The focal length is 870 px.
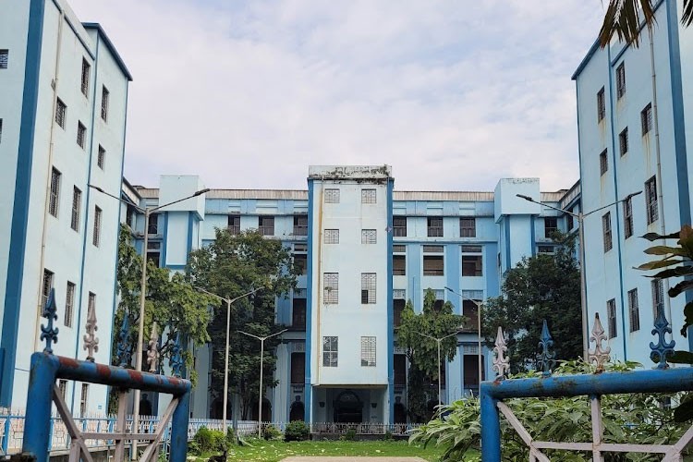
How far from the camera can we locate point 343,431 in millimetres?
52250

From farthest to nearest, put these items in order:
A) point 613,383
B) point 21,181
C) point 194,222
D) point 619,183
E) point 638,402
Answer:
1. point 194,222
2. point 619,183
3. point 21,181
4. point 638,402
5. point 613,383

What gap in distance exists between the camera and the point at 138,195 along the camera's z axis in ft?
187

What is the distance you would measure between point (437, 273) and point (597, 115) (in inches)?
1084

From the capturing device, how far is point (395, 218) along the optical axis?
6081 cm

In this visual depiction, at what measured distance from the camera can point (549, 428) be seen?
6.39 metres

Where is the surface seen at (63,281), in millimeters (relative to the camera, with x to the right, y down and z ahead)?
(-9018, 1604, 27812)

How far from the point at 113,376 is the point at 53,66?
24.0m

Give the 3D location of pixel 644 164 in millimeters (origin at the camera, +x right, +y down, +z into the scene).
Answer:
(9835, -2211, 28828)

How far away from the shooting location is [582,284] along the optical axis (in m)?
25.1

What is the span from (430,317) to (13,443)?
38.1 metres

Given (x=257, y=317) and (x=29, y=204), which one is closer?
(x=29, y=204)

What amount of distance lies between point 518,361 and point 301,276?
1833cm

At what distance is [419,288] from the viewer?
6012 centimetres

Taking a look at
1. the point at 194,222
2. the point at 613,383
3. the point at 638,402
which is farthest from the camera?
the point at 194,222

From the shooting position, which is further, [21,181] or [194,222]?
[194,222]

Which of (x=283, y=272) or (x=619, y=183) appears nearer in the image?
(x=619, y=183)

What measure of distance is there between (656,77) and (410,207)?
33576 millimetres

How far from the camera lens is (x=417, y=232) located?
200ft

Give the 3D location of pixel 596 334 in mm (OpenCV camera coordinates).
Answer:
(1506, 621, 5262)

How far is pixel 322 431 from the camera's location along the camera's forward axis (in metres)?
51.8

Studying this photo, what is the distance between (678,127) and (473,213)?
113ft

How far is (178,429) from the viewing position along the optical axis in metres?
5.98
